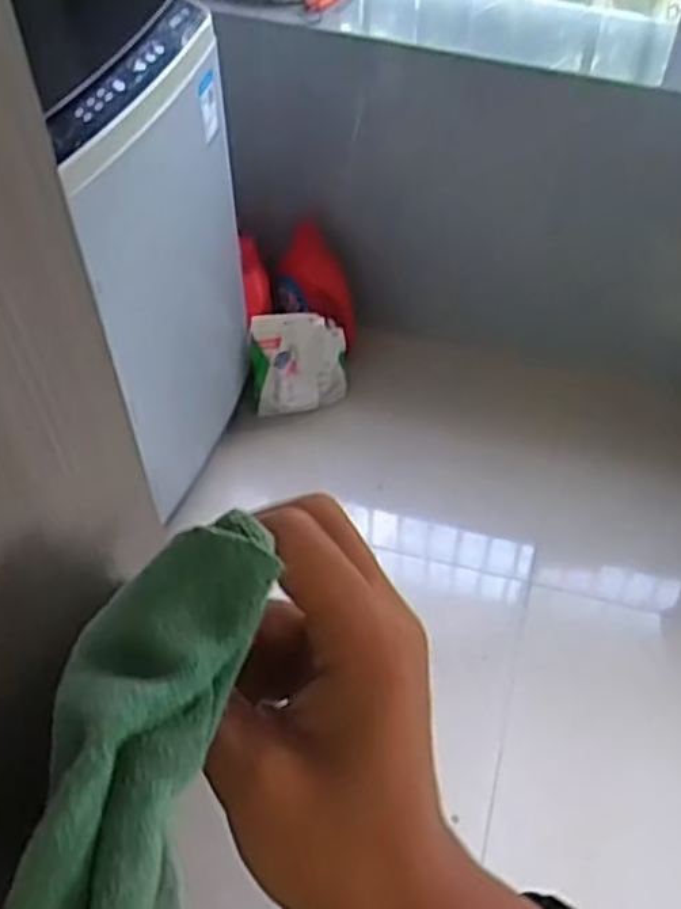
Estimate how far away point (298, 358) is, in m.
1.780
